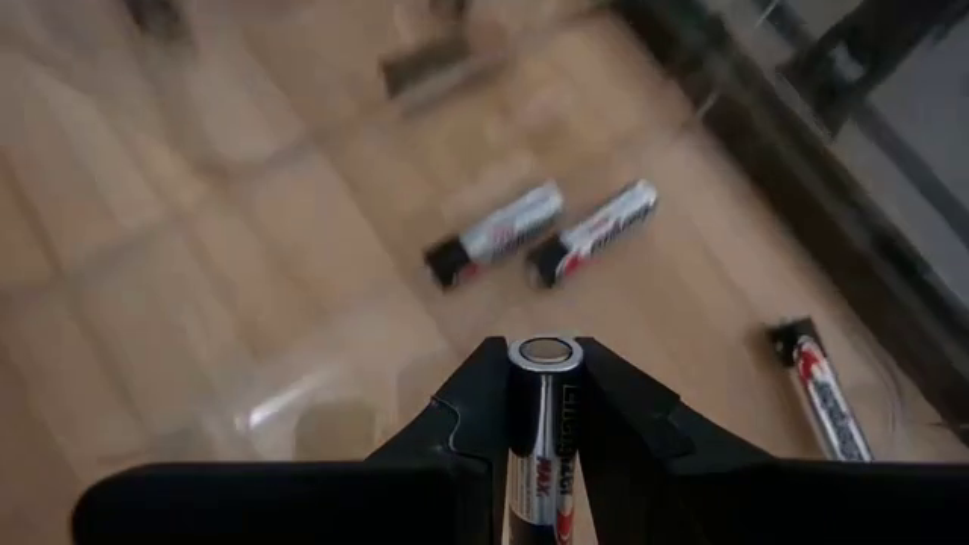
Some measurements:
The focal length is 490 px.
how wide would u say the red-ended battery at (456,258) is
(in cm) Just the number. 1.4
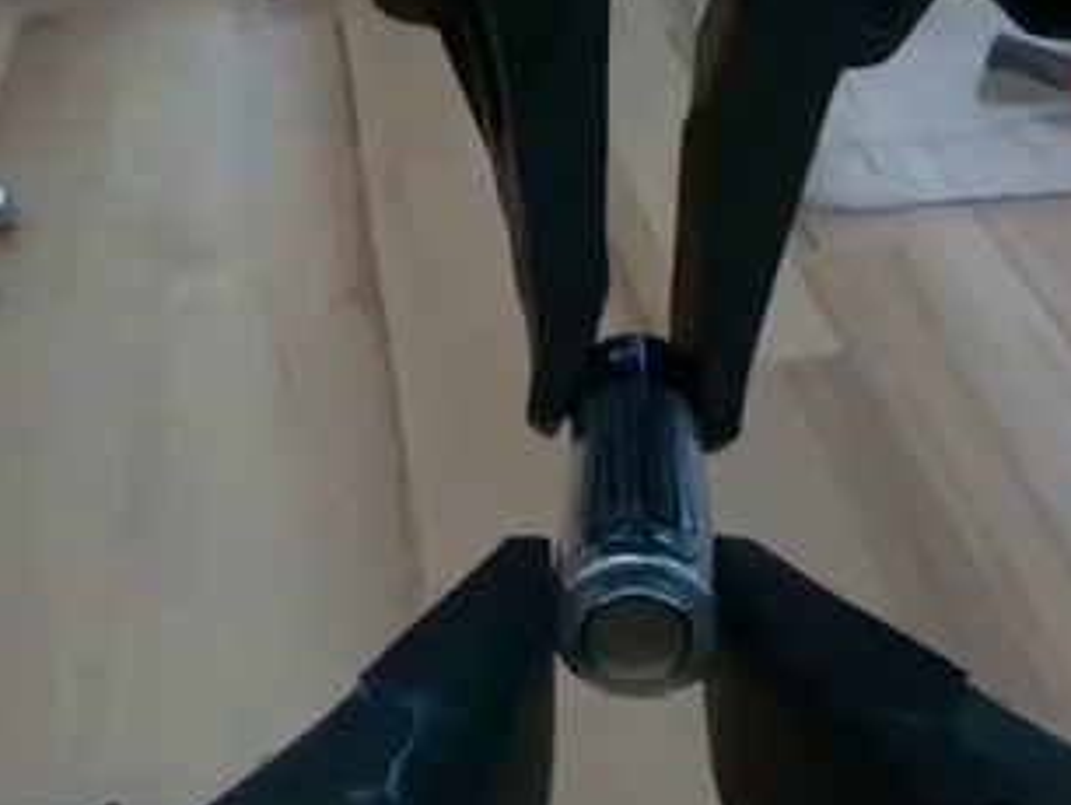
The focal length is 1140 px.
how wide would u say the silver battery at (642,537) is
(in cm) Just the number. 1.3
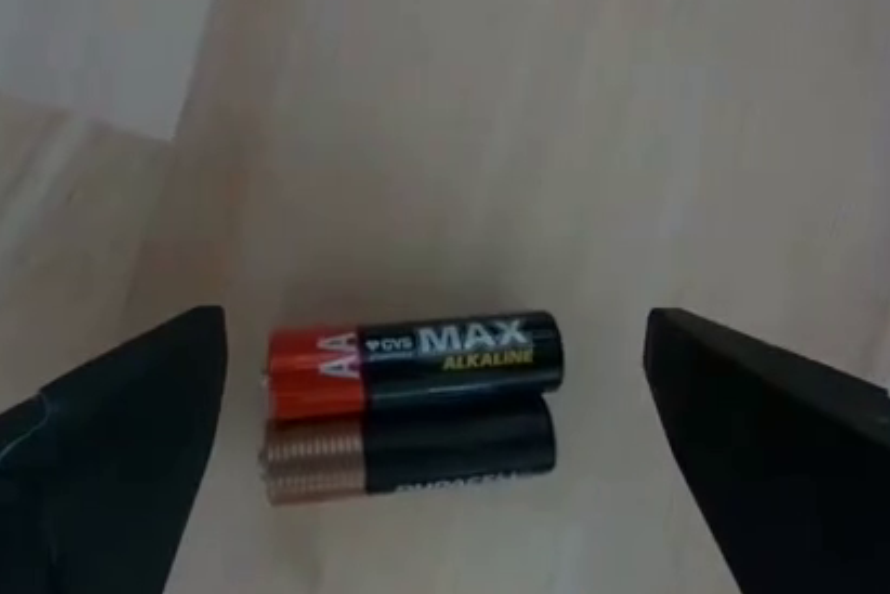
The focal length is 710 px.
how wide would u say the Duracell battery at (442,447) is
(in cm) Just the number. 1.2
